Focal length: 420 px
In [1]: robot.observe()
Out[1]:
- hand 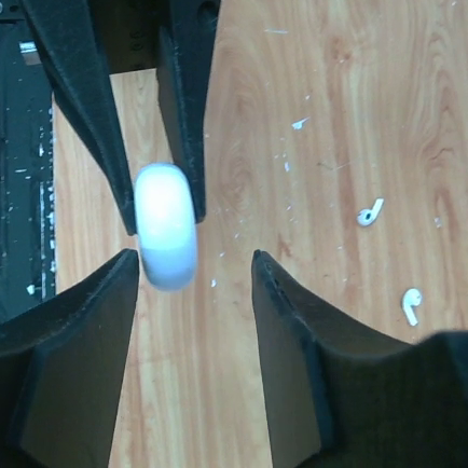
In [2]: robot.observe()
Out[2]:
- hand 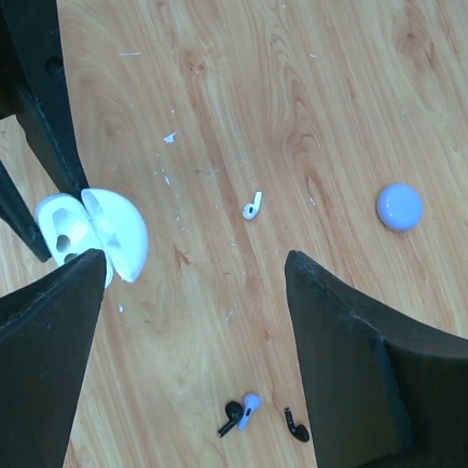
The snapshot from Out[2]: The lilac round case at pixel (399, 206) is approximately 0.050 m in width.
